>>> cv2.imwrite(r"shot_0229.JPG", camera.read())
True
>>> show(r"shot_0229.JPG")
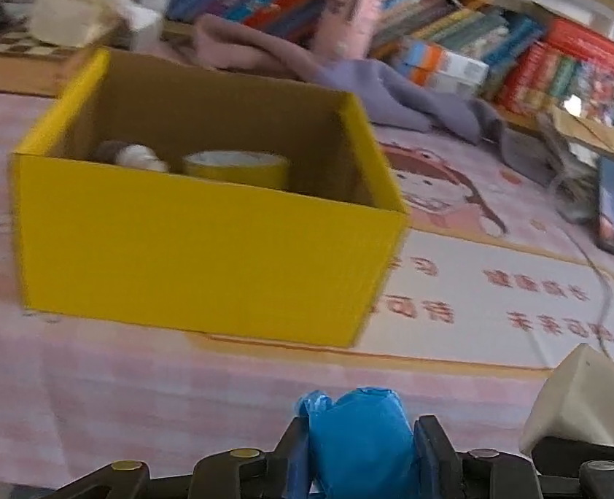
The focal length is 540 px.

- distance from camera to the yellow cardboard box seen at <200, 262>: 0.321 m
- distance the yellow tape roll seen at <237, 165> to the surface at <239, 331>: 0.137 m
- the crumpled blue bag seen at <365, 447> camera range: 0.122 m
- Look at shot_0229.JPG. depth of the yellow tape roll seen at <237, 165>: 0.424 m
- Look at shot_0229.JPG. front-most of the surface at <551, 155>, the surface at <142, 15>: The surface at <142, 15>
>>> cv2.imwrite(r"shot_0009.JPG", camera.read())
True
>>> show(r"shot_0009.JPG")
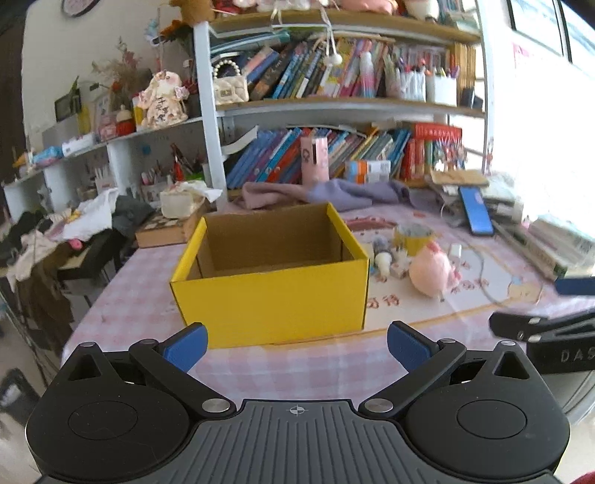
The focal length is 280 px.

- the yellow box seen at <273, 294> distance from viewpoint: 0.318 m
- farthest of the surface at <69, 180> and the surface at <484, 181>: The surface at <69, 180>
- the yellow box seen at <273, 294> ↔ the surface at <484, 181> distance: 0.716 m
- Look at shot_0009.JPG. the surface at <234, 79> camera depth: 0.667 m
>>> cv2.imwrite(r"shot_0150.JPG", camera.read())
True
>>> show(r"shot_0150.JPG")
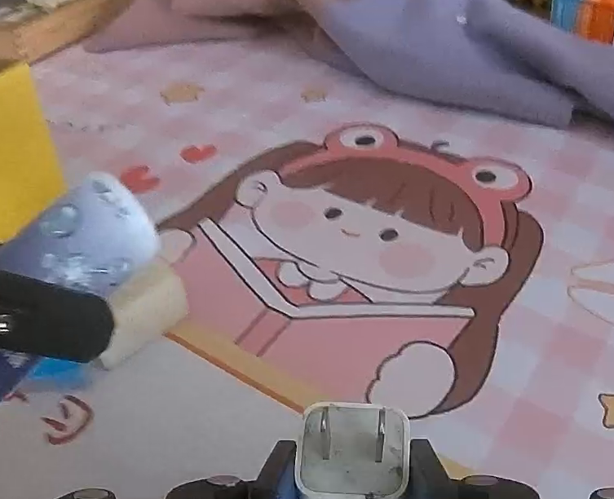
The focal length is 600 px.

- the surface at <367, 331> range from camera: 0.278 m
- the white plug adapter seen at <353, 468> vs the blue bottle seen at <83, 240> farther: The blue bottle
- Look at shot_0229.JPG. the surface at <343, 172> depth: 0.456 m
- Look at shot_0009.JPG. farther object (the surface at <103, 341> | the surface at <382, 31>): The surface at <382, 31>
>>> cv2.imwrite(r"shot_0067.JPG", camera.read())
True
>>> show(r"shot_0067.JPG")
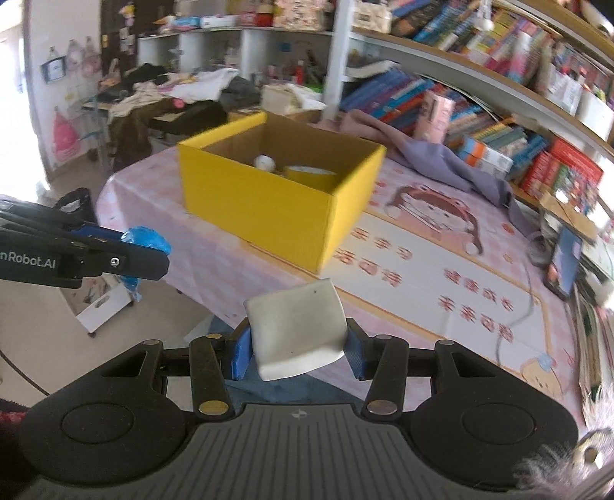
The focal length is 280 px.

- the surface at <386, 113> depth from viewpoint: 0.758 m
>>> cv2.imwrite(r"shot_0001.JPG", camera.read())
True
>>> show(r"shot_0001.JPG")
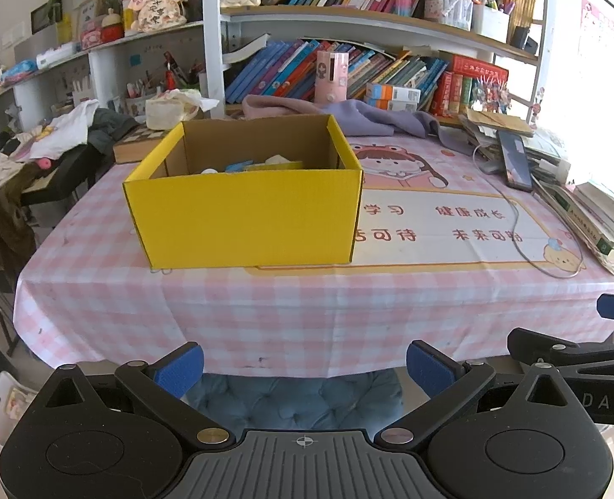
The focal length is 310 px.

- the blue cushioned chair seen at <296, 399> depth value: 0.878 m
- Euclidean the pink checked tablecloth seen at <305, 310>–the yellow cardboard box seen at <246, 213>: 0.124 m
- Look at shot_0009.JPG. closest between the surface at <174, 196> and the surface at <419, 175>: The surface at <174, 196>
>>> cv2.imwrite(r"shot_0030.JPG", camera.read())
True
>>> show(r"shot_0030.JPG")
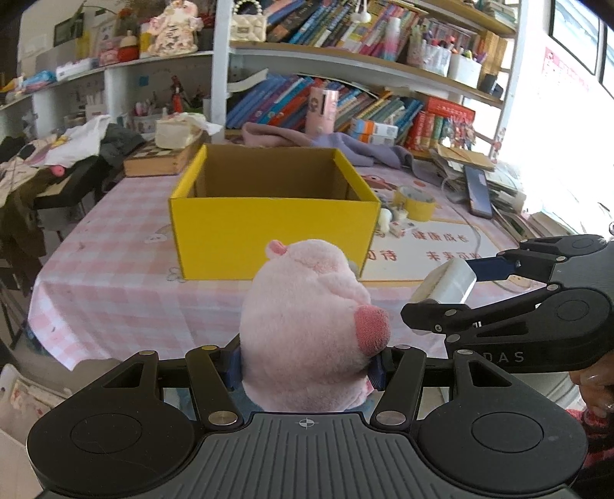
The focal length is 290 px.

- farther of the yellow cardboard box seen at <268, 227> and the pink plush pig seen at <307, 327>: The yellow cardboard box
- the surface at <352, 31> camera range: 0.636 m
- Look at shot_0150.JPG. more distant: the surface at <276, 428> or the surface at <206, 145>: The surface at <206, 145>
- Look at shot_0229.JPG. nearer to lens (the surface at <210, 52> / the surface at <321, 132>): The surface at <321, 132>
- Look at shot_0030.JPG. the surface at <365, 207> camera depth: 0.312 m
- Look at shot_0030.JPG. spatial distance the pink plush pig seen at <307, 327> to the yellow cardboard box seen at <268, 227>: 0.220 m
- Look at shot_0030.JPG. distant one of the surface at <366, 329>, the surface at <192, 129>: The surface at <192, 129>
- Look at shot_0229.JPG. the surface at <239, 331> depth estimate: 0.359 m
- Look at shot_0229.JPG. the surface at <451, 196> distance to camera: 0.648 m
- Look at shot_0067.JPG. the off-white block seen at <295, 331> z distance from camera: 0.124 m
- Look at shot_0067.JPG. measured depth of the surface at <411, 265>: 0.397 m
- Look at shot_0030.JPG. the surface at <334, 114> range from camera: 0.752 m
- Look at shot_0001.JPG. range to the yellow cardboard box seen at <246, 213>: 0.300 m
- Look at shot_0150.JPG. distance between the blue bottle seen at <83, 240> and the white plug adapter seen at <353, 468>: 0.094 m
